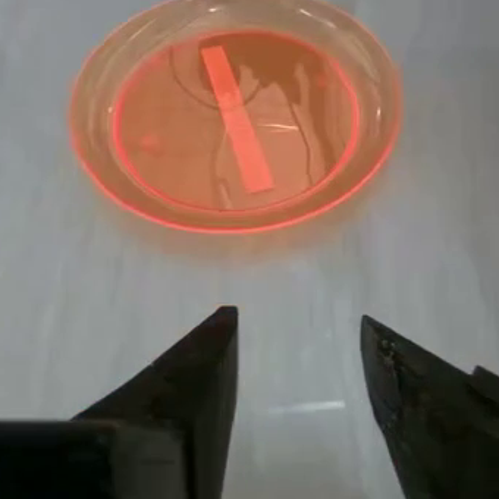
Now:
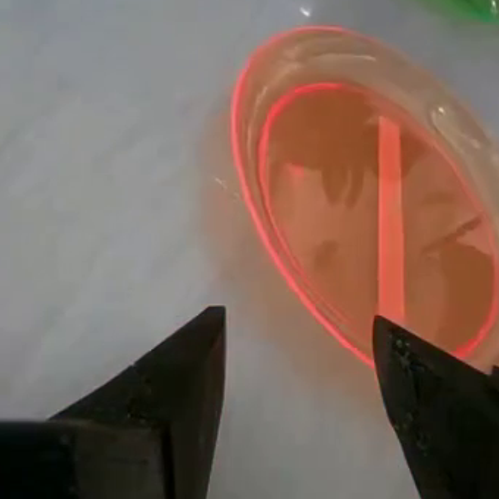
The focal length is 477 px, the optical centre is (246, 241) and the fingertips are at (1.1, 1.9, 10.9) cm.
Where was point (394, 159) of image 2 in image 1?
[226, 73]
